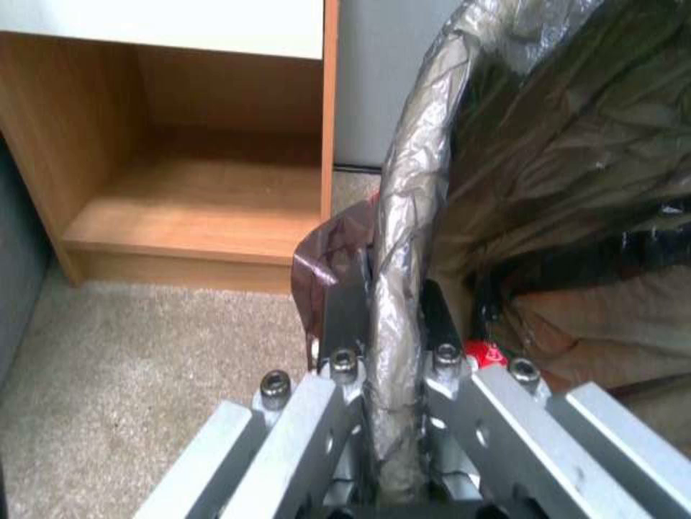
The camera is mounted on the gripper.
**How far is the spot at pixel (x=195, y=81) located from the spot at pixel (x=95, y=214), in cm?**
It's about 26.6 cm.

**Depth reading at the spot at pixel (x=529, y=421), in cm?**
Depth: 7.7 cm.

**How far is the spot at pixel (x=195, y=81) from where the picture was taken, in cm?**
Estimated at 66.8 cm.

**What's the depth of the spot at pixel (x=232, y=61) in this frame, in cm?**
About 65.8 cm from the camera.

